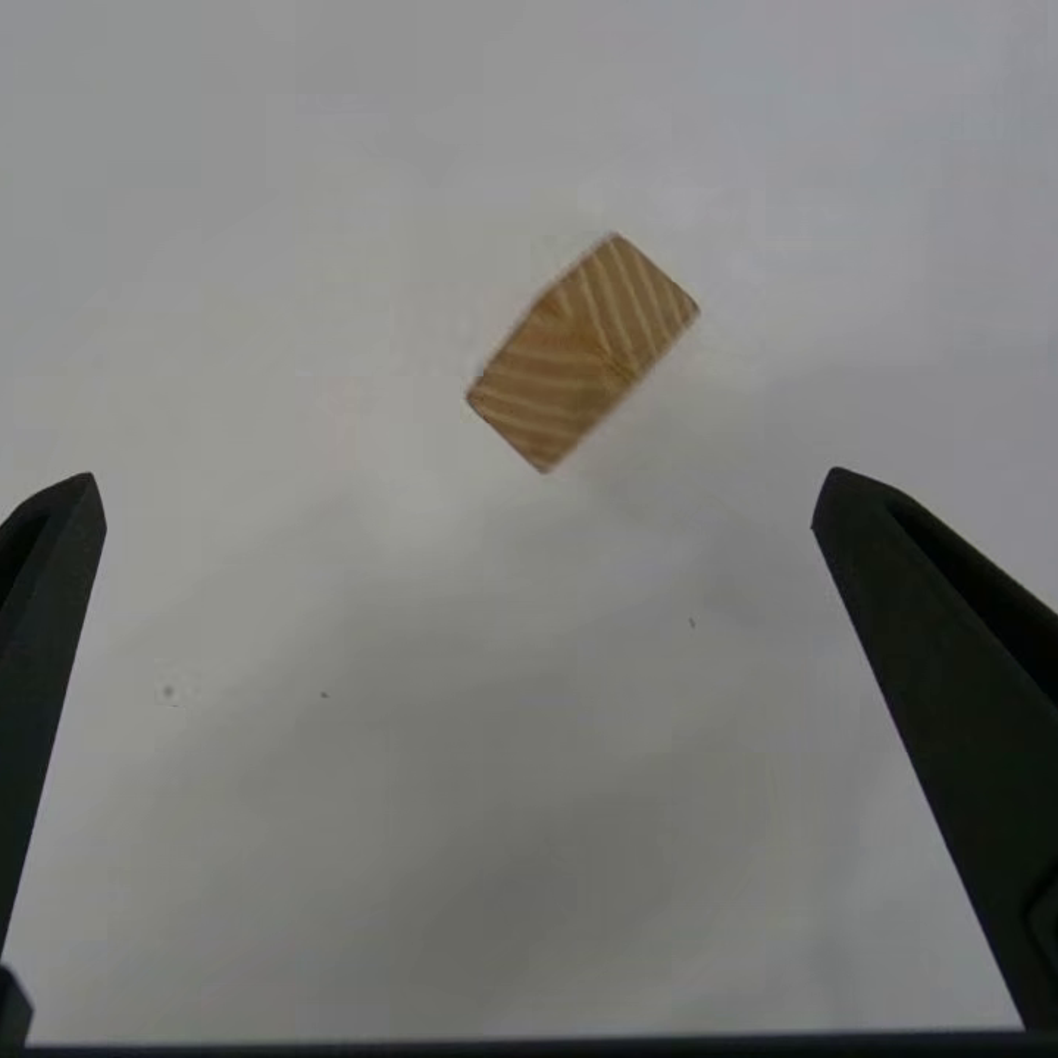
**I'd like to know the width of the wedge.
(A) 0.3 cm
(B) 2.6 cm
(C) 1.3 cm
(D) 0.6 cm**
B

**how far away is the wedge from the camera in this shot
(A) 18.8 cm
(B) 3.0 cm
(C) 10.2 cm
(D) 5.5 cm**
A

**how long the wedge in real life
(A) 1.6 cm
(B) 2.8 cm
(C) 0.9 cm
(D) 4.9 cm**
D

